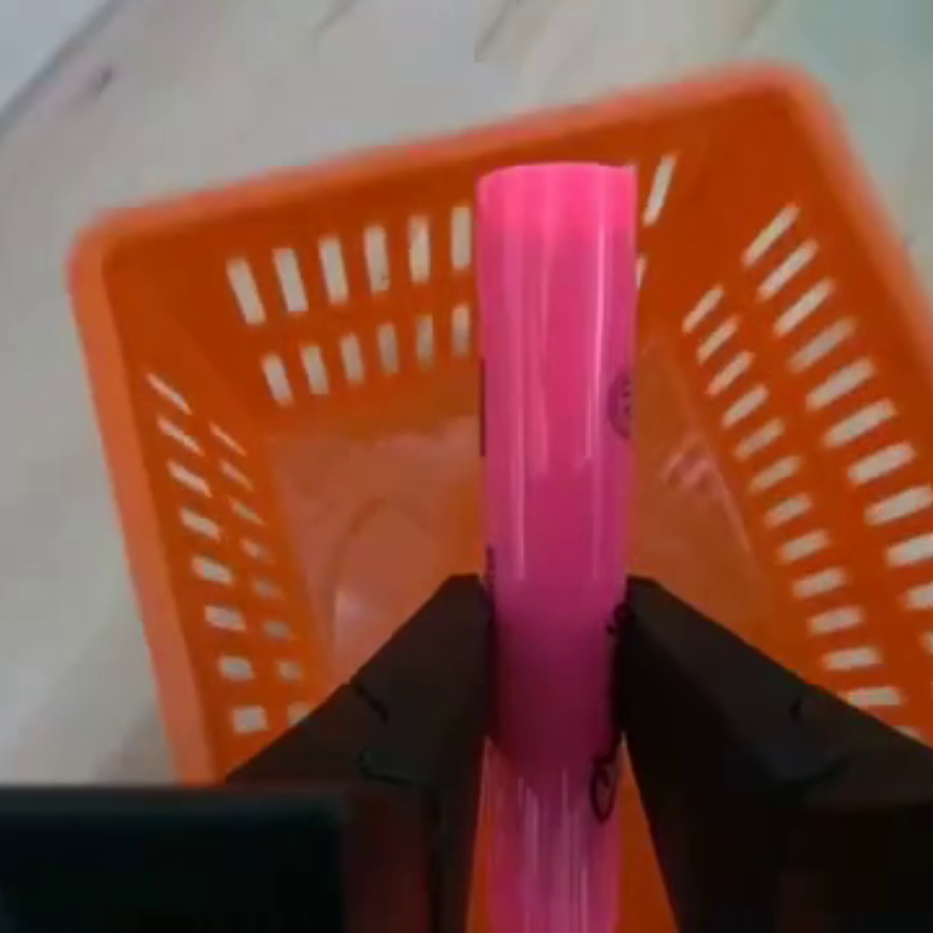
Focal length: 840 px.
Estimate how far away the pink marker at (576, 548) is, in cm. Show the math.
Physical size ≈ 1.5 cm
Edge pixels: (488, 548), (625, 548)
Size in pixels = 625 - 488 = 137 px
Distance = focal length · physical size / size in pixels = 840 · 1.5 / 137 = 9.2 cm
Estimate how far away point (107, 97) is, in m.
0.186
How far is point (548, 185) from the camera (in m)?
0.085
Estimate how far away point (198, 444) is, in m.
0.128
